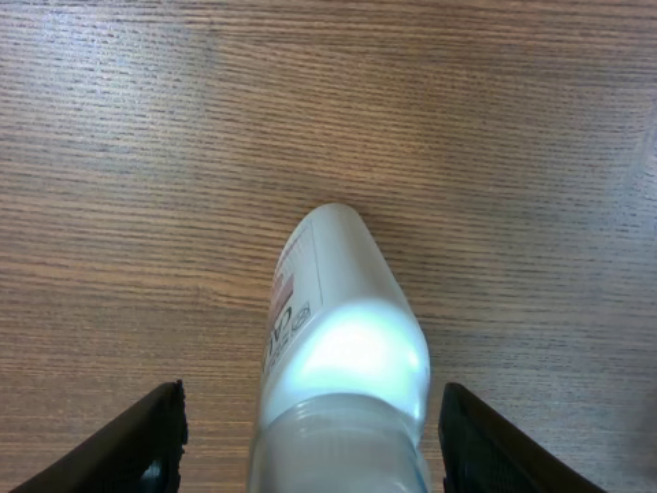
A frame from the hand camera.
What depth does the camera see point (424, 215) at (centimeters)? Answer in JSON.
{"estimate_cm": 17.3}
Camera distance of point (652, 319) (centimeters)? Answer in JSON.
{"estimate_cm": 19.5}
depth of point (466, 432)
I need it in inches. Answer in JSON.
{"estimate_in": 3.1}
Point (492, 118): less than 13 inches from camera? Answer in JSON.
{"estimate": true}
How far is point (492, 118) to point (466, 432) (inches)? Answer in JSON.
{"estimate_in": 4.7}
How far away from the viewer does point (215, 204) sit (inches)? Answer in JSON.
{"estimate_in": 6.5}
